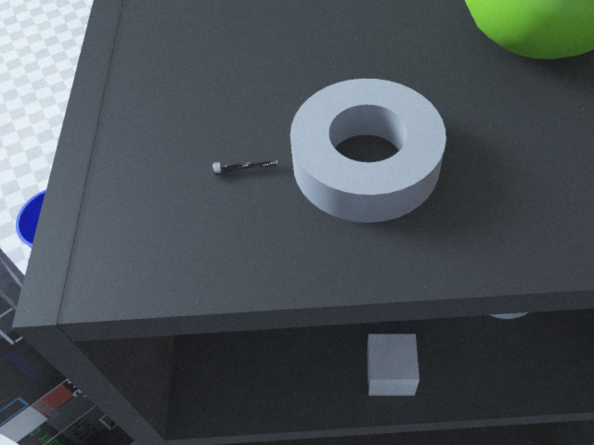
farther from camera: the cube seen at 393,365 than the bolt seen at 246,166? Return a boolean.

True

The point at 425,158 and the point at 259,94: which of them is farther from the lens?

The point at 259,94 is more distant.

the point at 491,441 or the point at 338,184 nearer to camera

The closer one is the point at 338,184.

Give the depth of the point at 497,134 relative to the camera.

Around 269mm.

